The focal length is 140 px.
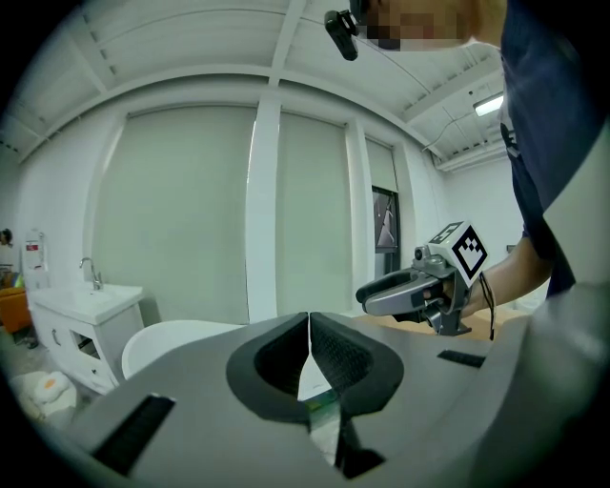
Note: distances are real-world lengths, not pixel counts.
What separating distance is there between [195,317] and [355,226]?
1.610 metres

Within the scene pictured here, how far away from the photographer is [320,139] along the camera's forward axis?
4.303ft

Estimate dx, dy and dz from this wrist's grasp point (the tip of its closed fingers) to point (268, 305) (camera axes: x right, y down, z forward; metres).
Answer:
(-0.282, 0.400, 0.852)

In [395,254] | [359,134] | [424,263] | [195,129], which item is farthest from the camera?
[395,254]

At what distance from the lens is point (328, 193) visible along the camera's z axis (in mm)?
1324

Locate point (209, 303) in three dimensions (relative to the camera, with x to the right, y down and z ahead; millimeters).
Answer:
(-753, 476, 939)

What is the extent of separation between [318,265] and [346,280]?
0.349 metres

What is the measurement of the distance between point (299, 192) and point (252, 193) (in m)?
0.440

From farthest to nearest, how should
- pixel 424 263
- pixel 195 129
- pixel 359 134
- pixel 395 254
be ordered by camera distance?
1. pixel 395 254
2. pixel 359 134
3. pixel 195 129
4. pixel 424 263

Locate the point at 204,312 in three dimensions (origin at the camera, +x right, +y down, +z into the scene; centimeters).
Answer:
(-79.8, 54.7, 91.9)

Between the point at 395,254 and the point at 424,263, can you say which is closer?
the point at 424,263

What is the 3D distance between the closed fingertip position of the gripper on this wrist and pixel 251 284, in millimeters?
934

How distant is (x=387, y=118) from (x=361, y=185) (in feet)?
3.572

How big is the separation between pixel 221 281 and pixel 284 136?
4.585 feet

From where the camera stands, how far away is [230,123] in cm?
100.3

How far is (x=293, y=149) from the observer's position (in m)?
1.213

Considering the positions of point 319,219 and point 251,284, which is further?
point 319,219

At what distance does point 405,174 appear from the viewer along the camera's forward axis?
1.591 meters

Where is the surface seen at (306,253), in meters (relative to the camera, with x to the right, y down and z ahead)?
(-0.002, 0.094, 1.243)

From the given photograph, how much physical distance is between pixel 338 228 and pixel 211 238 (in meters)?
1.104

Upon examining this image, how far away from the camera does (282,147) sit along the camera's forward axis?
1179mm

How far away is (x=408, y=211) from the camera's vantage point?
5.274 feet

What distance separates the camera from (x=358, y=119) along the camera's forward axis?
127.0 cm

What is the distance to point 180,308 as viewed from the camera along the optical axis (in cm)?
84.5

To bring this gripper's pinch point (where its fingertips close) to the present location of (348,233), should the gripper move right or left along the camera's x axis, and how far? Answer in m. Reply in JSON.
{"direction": "right", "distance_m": 0.405}

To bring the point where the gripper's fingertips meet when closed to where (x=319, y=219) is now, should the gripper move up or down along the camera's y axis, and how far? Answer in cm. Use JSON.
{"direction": "up", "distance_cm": 25.9}

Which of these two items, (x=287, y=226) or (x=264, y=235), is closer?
(x=264, y=235)
